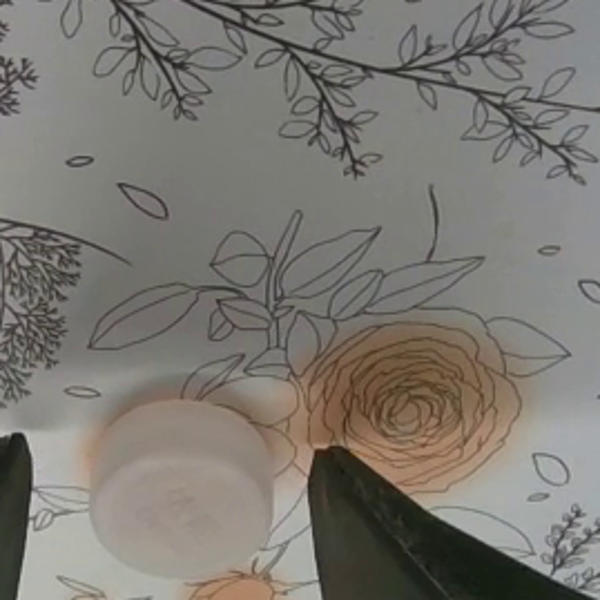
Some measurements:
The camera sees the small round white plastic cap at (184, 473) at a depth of 14.5 cm.
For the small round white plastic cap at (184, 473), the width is 3.0 cm.
